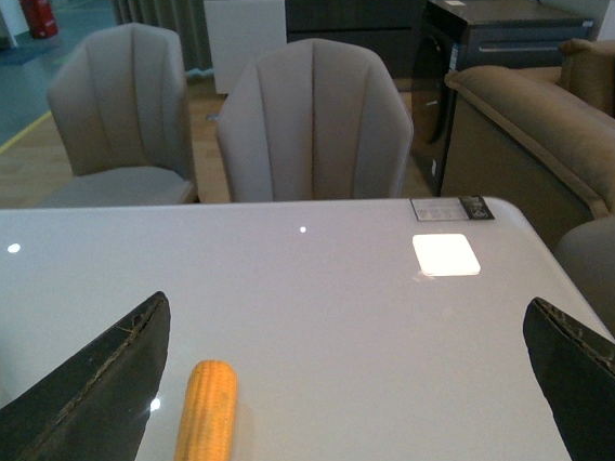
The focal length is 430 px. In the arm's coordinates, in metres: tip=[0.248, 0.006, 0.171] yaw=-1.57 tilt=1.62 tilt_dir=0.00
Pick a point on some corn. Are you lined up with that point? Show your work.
Corn: pixel (206, 430)
Where the gripper would land, going straight down: below the image
Gap right in the image ≈ -0.108 m
Gap up in the image ≈ 0.167 m
Image right, in the arm's axes = (cos(yaw), sin(yaw)) = (cos(-1.57), sin(-1.57)) = (0.001, -1.000)
Image up, in the arm's axes = (-sin(yaw), cos(yaw)) = (1.000, 0.001)
Move = gap right × image right + gap up × image up = -0.108 × (0.001, -1.000) + 0.167 × (1.000, 0.001) = (0.167, 0.108) m
Target = tip + move = (0.248, 0.006) + (0.167, 0.108) = (0.415, 0.114) m
Distance to move = √(0.167² + 0.108²) = 0.199 m
Lined up (within 0.02 m)? 0.199 ≥ 0.02, so no
